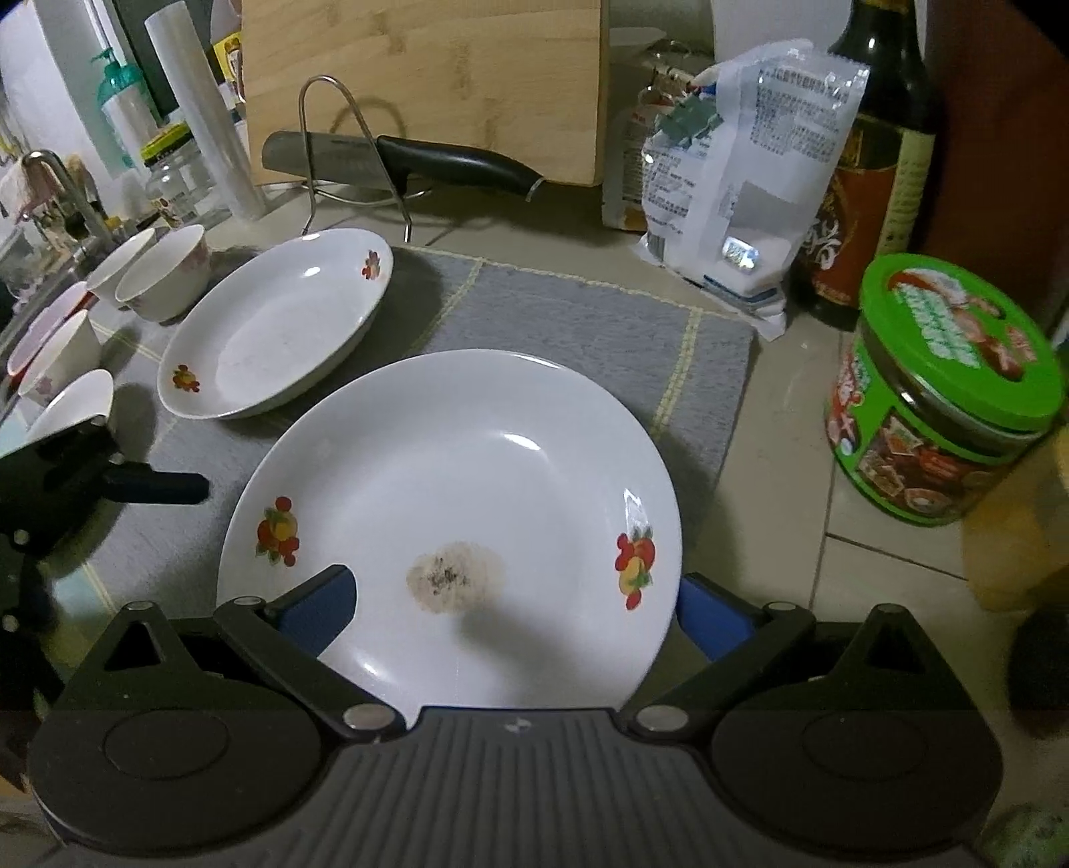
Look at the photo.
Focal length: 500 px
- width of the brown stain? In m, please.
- 0.040 m.
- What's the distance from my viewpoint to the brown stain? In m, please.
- 0.194 m.
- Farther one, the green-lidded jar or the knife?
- The knife.
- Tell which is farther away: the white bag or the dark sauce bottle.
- The white bag.
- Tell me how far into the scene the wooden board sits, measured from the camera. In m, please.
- 0.258 m.
